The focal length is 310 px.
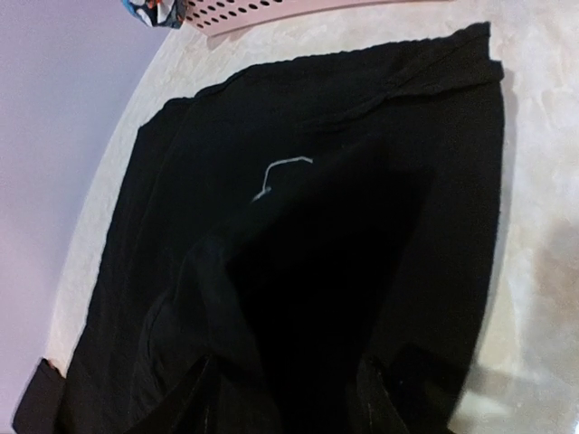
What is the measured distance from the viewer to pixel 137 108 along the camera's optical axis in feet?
1.261

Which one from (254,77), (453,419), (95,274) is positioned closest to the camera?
(453,419)

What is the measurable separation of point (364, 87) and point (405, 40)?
4.4cm

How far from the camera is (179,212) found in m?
0.222

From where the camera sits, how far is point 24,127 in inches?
13.14

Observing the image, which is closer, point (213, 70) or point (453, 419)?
point (453, 419)

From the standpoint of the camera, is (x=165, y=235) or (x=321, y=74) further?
(x=165, y=235)

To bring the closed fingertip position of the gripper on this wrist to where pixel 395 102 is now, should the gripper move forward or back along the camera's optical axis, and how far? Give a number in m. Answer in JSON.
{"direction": "forward", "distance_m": 0.038}

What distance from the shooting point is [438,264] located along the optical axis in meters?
0.106

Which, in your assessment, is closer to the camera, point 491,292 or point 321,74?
point 491,292

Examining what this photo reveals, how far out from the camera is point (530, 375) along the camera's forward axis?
78mm

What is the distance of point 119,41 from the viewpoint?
0.385 m

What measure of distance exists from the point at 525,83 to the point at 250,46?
219mm

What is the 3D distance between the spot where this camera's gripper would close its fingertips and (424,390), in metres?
0.054

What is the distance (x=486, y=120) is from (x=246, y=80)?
175 mm

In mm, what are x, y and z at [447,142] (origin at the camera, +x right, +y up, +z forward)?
(64, 28, 111)

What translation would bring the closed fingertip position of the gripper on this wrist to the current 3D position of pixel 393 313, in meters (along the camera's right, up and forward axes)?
(0.042, 0.013, 0.019)

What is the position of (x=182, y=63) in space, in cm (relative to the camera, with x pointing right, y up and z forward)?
(-12.7, 18.0, 32.9)

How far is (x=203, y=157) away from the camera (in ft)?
0.725

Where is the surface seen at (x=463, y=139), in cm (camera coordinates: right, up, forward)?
(6.9, 2.9, 10.5)

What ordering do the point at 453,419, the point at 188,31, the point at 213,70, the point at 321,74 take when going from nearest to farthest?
the point at 453,419, the point at 321,74, the point at 213,70, the point at 188,31

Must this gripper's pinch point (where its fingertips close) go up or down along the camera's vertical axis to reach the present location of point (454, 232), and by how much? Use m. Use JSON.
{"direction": "up", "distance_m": 0.045}

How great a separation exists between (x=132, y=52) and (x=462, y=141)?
49.3 cm

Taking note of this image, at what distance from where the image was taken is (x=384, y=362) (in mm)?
109

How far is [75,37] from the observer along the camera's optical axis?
1.101ft

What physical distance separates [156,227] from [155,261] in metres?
0.029

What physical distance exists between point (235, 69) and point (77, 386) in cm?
40.1
